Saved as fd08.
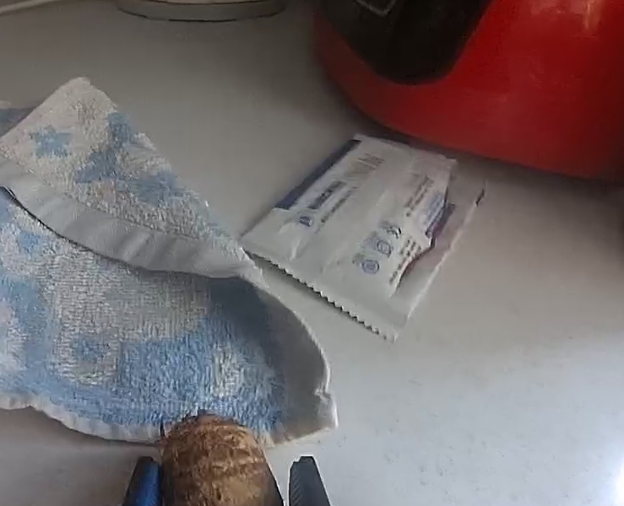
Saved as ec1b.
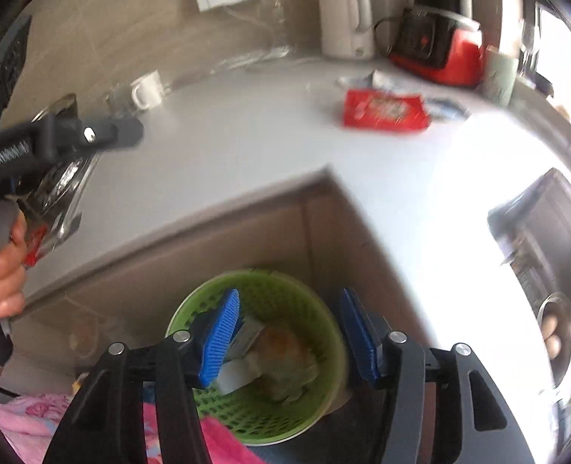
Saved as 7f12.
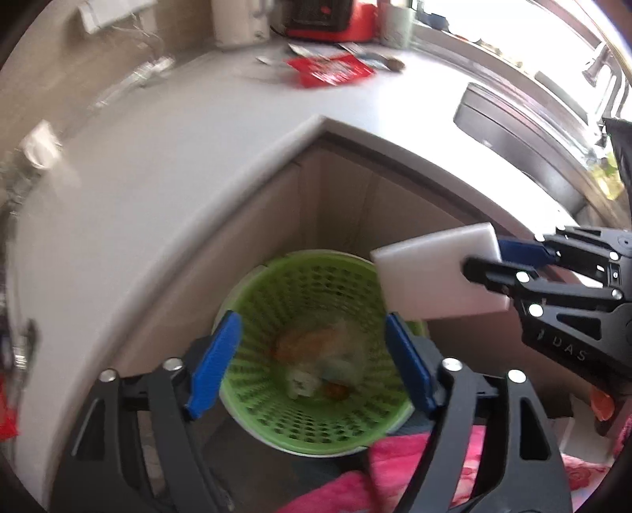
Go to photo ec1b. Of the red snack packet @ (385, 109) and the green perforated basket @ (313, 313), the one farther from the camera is the green perforated basket.
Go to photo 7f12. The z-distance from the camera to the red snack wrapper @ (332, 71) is 11 inches.
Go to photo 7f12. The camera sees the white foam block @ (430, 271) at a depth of 6 inches.
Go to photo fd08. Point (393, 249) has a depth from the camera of 8 inches.
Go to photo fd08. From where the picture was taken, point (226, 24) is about 14 inches away.
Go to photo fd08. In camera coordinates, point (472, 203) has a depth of 9 inches.
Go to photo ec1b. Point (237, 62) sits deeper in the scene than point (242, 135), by 10 inches.
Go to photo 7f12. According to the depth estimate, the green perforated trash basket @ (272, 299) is 15 inches from the camera.
